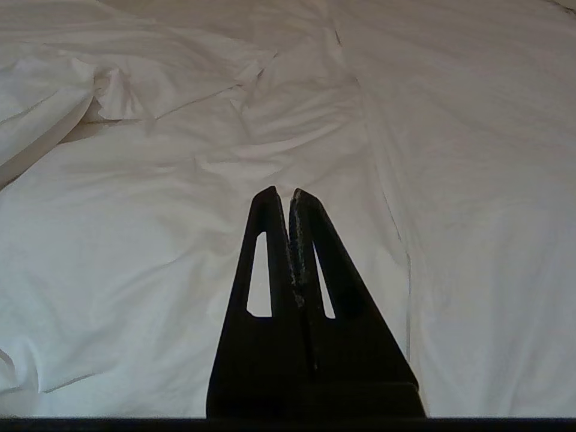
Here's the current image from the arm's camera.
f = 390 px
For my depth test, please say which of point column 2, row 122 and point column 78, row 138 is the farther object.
Point column 78, row 138 lies farther out.
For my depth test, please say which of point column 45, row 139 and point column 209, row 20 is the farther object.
Point column 209, row 20 lies farther out.
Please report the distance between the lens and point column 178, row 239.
About 37.4 centimeters from the camera.
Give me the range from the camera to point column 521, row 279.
Point column 521, row 279 sits about 34.7 centimeters away.
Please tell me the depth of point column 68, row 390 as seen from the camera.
The depth is 34.5 centimeters.
